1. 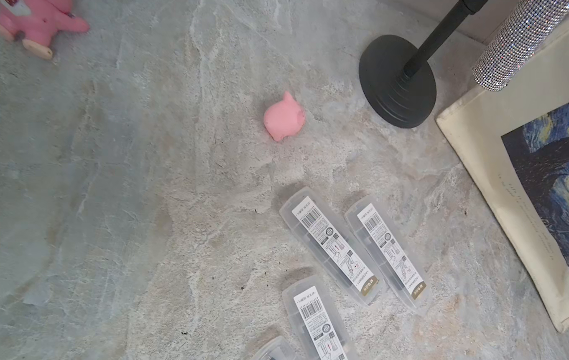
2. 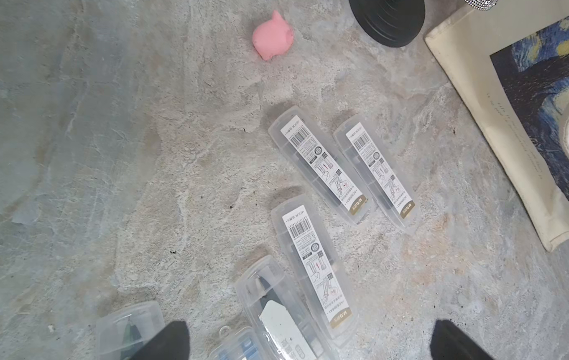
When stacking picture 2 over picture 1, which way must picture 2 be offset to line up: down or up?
down
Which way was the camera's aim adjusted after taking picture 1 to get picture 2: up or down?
down
